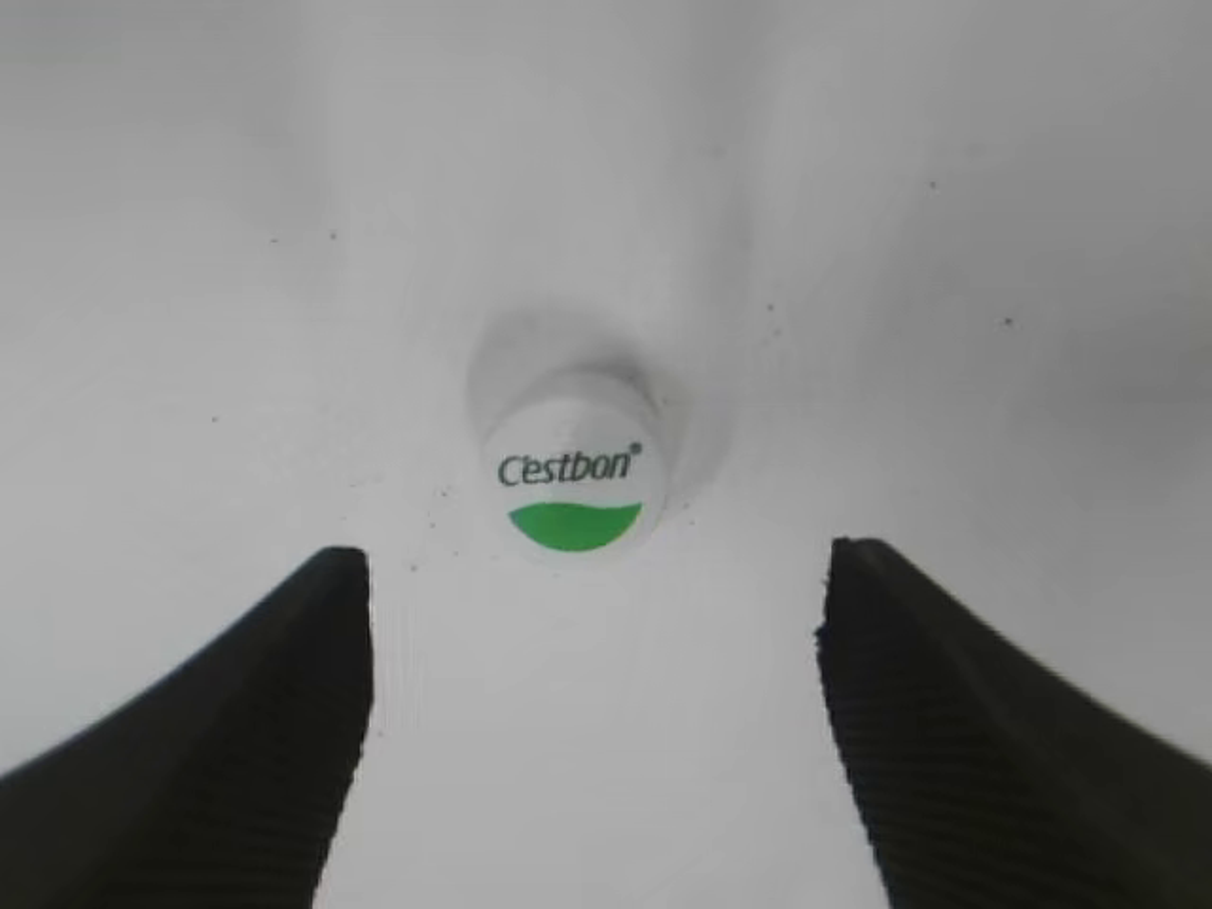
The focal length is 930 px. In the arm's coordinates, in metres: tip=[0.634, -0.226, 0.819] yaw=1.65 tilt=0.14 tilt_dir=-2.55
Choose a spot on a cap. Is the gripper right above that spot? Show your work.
Cap: at (570, 480)
Going straight down, the gripper lands at: (606, 563)
Offset right in the picture: about -0.005 m
Offset up in the picture: about 0.013 m
Picture right, in the arm's axes = (cos(yaw), sin(yaw)) = (cos(1.65), sin(1.65)) = (-0.079, 0.997)
Picture up, in the arm's axes = (-sin(yaw), cos(yaw)) = (-0.997, -0.079)
Move = offset right * picture right + offset up * picture up = -0.005 * (-0.079, 0.997) + 0.013 * (-0.997, -0.079) = (-0.013, -0.006) m
New position = tip + move = (0.634, -0.226) + (-0.013, -0.006) = (0.621, -0.232) m
Distance to move = sqrt((-0.013)^2 + (-0.006)^2) = 0.014 m
Lined up (within 0.02 m)? 0.014 < 0.02, so yes
